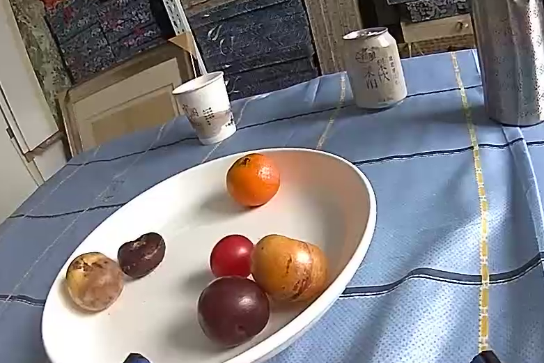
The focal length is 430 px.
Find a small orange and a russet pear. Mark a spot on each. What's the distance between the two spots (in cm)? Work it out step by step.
Small orange: pixel (253, 180), depth ~ 34.1 cm
Russet pear: pixel (289, 267), depth ~ 22.7 cm
Gap across the image ~ 7.1 cm
Depth gap = 34.1 - 22.7 = 11.4 cm
Distance = sqrt(gap across the image**2 + depth gap**2) = sqrt(7.1**2 + 11.4**2) = 13.4 cm
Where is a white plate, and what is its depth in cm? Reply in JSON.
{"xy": [88, 358], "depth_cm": 24.4}
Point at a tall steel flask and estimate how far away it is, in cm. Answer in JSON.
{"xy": [509, 16], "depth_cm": 31.3}
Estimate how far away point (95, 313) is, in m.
0.29
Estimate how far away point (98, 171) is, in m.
0.62
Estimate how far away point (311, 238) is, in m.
0.30
